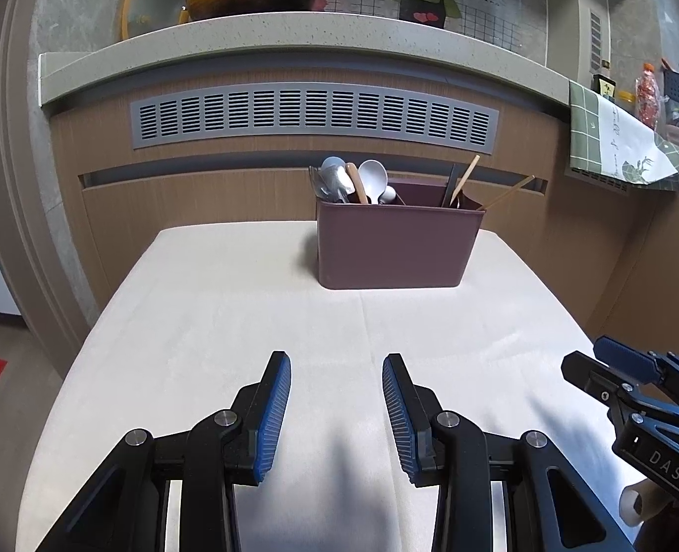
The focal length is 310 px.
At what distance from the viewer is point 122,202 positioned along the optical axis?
42.0cm

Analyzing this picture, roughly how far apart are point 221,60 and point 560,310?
583mm

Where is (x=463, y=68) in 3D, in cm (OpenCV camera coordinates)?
(18.4, -30.7, 34.7)

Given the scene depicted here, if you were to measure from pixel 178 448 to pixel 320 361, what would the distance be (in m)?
0.194

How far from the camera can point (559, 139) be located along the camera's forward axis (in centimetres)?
42.4

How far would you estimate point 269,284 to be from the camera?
0.344 meters

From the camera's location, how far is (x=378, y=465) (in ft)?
0.585

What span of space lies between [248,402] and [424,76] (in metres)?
0.466

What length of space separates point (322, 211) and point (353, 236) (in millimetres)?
41

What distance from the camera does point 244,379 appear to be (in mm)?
233

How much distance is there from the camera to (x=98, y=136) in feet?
1.146

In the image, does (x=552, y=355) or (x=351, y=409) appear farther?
(x=552, y=355)

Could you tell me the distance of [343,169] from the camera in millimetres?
335

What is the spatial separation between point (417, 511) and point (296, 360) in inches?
6.27

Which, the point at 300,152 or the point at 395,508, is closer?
the point at 395,508

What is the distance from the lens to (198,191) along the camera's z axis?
1.429 ft

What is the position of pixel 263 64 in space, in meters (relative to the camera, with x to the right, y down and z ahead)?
(-0.105, -0.297, 0.344)

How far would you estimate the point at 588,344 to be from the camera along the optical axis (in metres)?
0.276

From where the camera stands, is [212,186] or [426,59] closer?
[426,59]

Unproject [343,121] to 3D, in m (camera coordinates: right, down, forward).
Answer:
(0.006, -0.223, 0.402)

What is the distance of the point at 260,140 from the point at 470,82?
33.7cm

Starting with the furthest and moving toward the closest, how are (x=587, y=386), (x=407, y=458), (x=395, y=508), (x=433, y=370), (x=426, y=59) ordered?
(x=426, y=59) → (x=433, y=370) → (x=395, y=508) → (x=587, y=386) → (x=407, y=458)

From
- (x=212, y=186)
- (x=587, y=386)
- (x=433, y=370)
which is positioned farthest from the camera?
(x=212, y=186)
